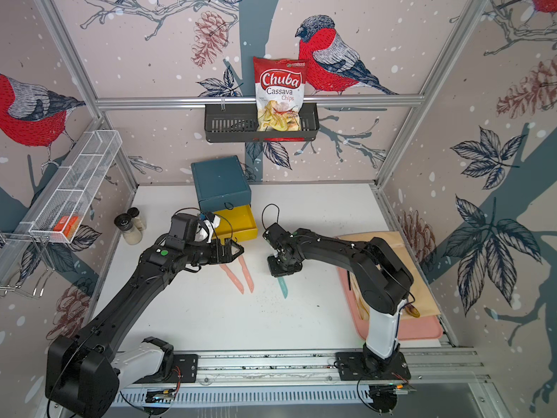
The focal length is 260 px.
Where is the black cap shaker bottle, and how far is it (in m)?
(131, 235), 0.985 m
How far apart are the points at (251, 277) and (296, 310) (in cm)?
19.0
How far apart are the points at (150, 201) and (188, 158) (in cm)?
26.1
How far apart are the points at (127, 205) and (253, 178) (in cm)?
61.5
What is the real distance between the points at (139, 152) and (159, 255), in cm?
73.7
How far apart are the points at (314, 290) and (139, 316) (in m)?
0.611
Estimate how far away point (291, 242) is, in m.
0.689
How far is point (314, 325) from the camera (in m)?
0.828
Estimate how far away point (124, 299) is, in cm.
47.3
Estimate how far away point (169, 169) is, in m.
1.221
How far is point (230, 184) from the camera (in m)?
0.925
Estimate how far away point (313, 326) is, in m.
0.824
